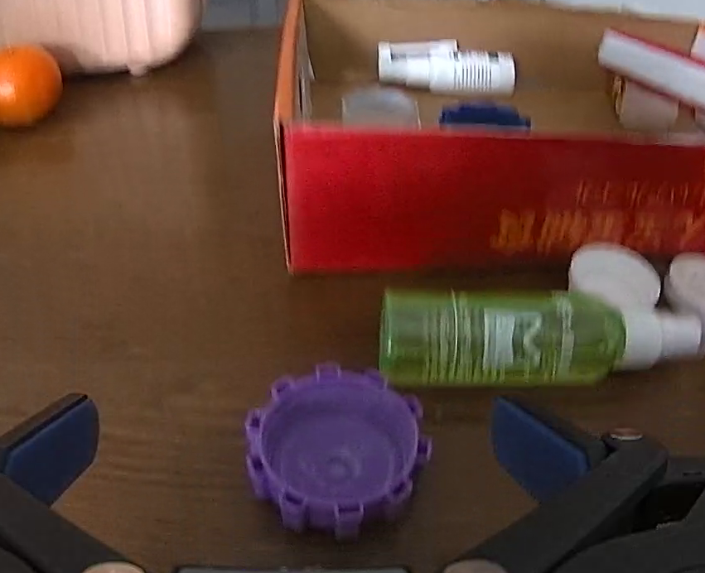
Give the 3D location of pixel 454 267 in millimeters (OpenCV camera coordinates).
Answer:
(44, -8, 268)

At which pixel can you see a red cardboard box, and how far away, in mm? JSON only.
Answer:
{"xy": [548, 200], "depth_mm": 245}

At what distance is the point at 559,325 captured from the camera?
8.10 inches

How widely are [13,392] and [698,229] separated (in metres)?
0.305

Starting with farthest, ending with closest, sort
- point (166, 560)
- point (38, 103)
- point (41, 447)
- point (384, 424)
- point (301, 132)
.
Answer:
1. point (38, 103)
2. point (301, 132)
3. point (384, 424)
4. point (166, 560)
5. point (41, 447)

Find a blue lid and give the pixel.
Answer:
[484,115]

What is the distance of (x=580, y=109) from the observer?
419 mm

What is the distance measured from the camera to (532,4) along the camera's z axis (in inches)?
15.92

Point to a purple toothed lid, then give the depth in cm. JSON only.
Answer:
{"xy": [335, 461], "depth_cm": 18.5}

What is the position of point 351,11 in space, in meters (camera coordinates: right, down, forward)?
(0.002, -0.192, 0.403)

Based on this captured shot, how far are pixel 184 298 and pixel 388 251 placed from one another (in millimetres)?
88

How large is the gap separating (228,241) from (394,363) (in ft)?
0.386

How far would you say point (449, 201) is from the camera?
24.4 centimetres

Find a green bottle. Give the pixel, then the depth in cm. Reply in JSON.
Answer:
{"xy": [499, 337], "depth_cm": 20.4}

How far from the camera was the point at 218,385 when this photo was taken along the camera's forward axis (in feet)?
0.720

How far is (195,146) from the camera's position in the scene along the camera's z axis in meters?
0.358

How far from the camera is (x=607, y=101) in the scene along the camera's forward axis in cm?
43.1

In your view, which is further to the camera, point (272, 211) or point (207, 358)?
point (272, 211)

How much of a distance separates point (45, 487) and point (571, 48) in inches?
17.67

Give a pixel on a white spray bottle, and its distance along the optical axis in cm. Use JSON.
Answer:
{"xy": [446, 67], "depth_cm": 41.1}

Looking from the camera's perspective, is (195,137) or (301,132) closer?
(301,132)

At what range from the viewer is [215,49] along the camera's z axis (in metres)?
0.490
